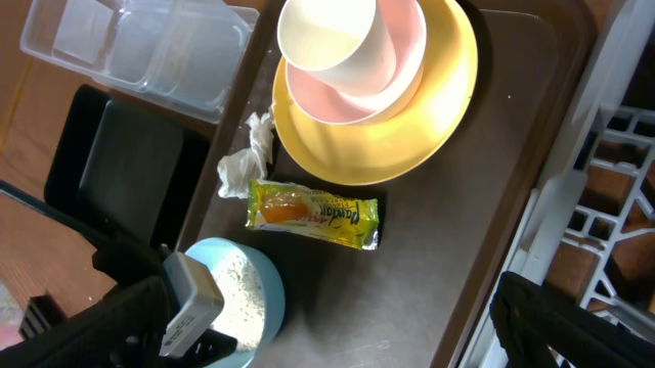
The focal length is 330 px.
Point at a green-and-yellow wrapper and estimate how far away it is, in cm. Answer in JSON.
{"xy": [311, 213], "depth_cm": 30.4}
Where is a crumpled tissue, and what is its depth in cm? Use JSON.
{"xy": [246, 153], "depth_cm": 33.1}
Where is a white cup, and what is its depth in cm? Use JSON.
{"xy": [328, 30], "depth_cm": 23.3}
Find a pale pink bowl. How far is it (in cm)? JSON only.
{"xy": [402, 61], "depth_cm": 25.0}
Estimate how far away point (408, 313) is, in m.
0.259
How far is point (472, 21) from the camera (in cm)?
26.5
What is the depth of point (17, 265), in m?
0.592
